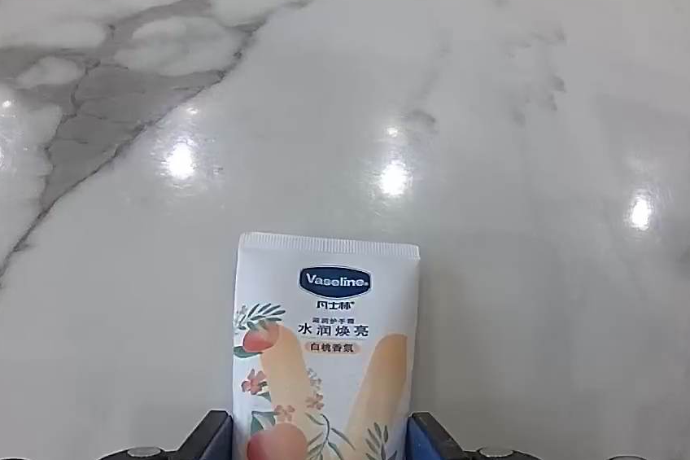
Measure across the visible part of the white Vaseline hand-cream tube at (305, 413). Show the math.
True size ≈ 4.2 cm
Edges: (231, 410), (406, 419)
Apparent size = √((406 - 231)² + (419 - 410)²) = 175 px
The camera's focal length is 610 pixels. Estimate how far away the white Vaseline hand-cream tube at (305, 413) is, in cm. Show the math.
Depth = focal length · true size / apparent size = 610 · 4.2 / 175 = 14.6 cm
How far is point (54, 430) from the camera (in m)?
0.163
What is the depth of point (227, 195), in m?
0.207
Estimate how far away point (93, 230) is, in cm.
19.5
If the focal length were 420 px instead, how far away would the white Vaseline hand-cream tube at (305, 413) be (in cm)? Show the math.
Depth = focal length · true size / apparent size = 420 · 4.2 / 175 = 10.1 cm
